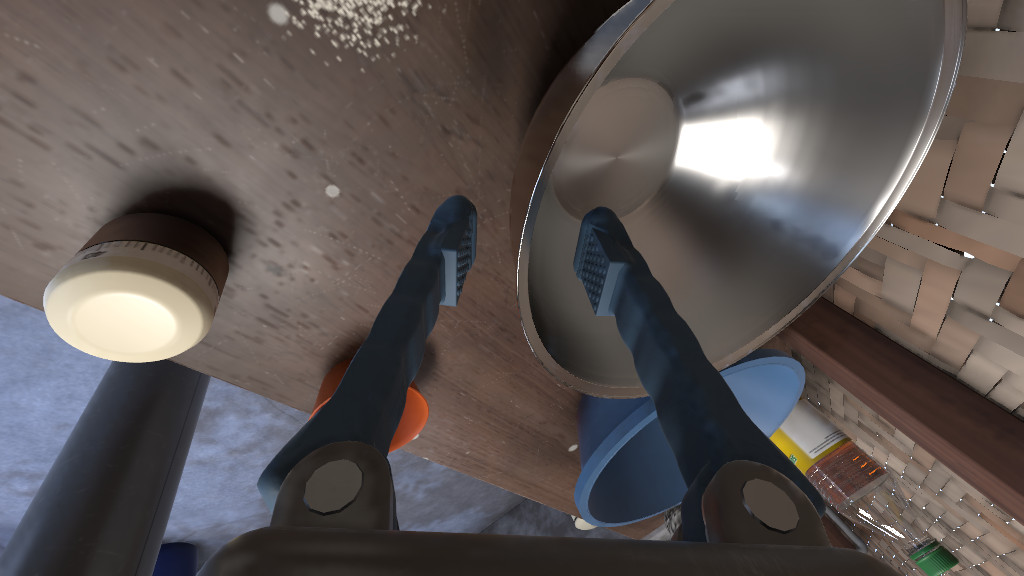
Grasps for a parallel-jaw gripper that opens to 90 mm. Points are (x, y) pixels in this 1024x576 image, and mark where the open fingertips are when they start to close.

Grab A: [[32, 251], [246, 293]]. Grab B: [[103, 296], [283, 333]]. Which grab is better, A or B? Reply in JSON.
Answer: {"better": "A", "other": "finger_hits_object"}

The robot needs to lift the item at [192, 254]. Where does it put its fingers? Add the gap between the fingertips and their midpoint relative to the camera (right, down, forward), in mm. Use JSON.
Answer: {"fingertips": [[38, 249], [237, 313]], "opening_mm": 84, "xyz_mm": [-191, -1, 209]}

